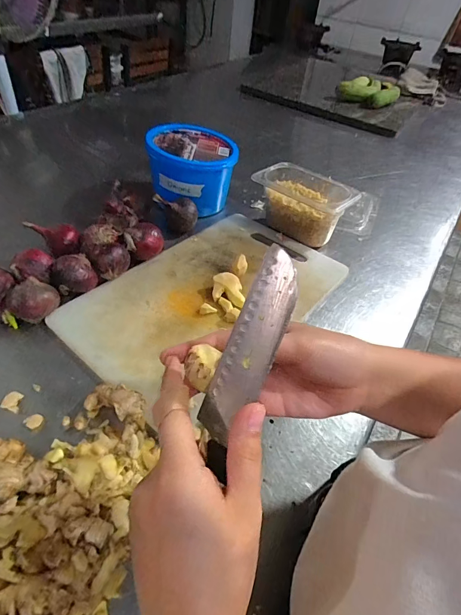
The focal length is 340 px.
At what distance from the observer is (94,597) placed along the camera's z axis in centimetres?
26.3

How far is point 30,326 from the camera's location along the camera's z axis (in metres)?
0.447

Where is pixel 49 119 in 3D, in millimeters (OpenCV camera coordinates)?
(-613, -637, 1167)

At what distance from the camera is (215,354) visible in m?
0.239

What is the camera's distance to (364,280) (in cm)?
57.9

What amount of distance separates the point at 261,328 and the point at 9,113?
1377mm

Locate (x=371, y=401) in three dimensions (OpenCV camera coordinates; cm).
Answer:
(10.2, 6.8, 25.0)

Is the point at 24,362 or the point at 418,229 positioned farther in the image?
the point at 418,229

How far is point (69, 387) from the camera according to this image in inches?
15.52

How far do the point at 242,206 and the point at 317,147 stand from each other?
43.9 centimetres

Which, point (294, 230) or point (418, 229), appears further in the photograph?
point (418, 229)

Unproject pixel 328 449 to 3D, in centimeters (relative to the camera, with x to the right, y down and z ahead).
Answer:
(10.6, 15.5, 37.4)

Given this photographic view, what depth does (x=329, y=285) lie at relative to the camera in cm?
55.2

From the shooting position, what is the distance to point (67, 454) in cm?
33.5

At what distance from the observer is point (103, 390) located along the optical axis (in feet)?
1.222

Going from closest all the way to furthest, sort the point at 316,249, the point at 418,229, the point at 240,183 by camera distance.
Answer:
the point at 316,249 < the point at 418,229 < the point at 240,183

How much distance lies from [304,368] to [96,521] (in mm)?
216

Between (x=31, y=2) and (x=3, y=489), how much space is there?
1271mm

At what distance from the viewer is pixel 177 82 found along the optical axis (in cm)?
135.3

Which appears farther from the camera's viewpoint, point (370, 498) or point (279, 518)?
point (279, 518)

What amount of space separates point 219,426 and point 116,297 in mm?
331

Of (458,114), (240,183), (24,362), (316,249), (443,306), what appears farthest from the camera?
(443,306)

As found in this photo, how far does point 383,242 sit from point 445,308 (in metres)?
1.560
